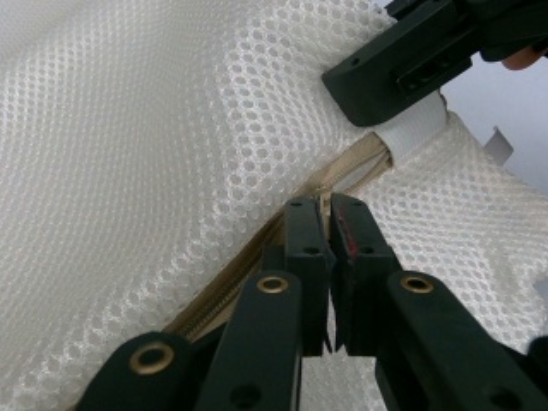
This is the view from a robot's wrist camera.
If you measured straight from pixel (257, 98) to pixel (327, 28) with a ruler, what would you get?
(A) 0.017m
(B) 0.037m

(B)

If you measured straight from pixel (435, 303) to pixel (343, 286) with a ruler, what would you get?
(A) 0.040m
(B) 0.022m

(B)

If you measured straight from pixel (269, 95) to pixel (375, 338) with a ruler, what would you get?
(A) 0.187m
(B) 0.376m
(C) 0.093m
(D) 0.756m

(C)

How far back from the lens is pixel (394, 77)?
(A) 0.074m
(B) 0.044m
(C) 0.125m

(C)

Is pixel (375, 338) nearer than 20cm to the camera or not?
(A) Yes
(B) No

(A)

